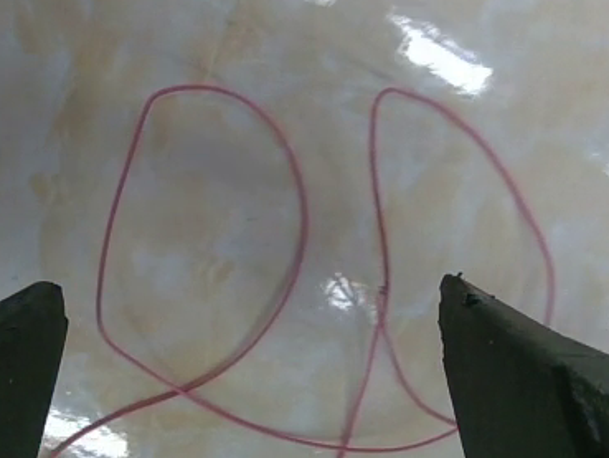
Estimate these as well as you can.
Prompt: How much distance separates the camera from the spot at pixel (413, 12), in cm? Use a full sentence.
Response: The camera sees the spot at pixel (413, 12) at a depth of 17.4 cm.

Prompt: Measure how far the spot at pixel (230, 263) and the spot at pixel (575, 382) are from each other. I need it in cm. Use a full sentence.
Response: As the crow flies, the spot at pixel (230, 263) to the spot at pixel (575, 382) is 10.6 cm.

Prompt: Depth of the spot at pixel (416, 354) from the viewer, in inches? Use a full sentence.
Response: In camera coordinates, the spot at pixel (416, 354) has a depth of 7.9 in.

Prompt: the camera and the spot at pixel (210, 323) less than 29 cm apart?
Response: yes

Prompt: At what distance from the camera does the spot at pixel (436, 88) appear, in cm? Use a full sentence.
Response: In camera coordinates, the spot at pixel (436, 88) has a depth of 18.1 cm.

